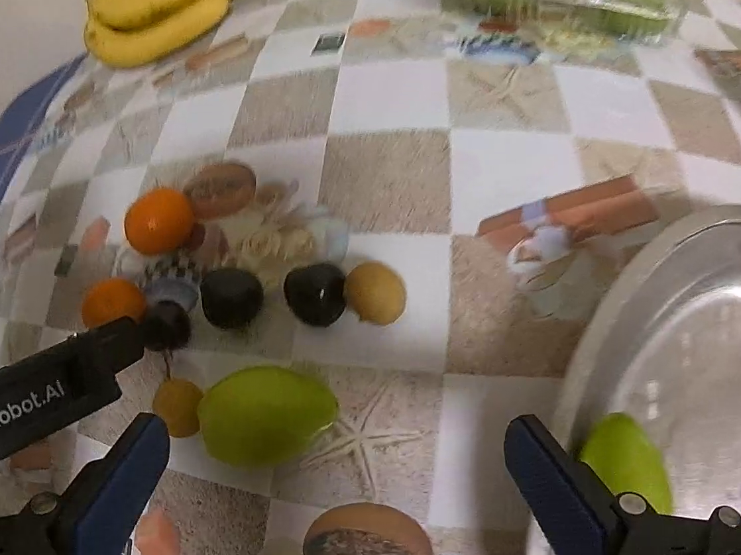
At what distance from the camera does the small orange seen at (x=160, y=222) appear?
about 0.194 m
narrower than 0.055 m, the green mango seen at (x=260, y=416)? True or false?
true
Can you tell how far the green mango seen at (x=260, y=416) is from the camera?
about 0.140 m
